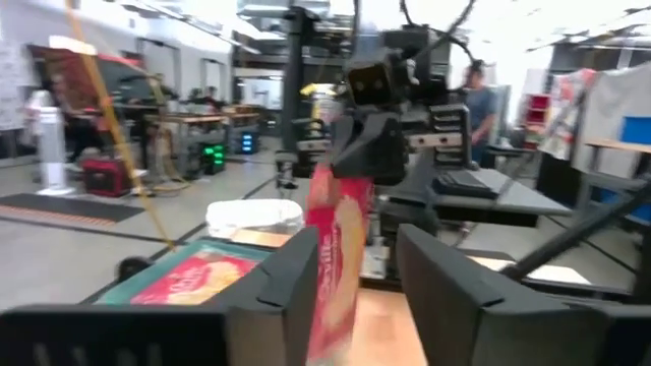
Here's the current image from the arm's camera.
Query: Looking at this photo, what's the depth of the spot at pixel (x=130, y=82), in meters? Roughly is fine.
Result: Roughly 3.73 meters.
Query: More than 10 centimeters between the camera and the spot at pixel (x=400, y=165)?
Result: yes
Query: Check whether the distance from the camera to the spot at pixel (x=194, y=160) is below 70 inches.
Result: no
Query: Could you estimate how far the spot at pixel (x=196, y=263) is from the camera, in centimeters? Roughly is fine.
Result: It's 46 centimeters away.
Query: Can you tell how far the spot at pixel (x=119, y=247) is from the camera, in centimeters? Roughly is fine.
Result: That's 240 centimeters.
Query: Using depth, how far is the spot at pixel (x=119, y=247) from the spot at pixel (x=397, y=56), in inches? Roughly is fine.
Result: The distance is about 106 inches.
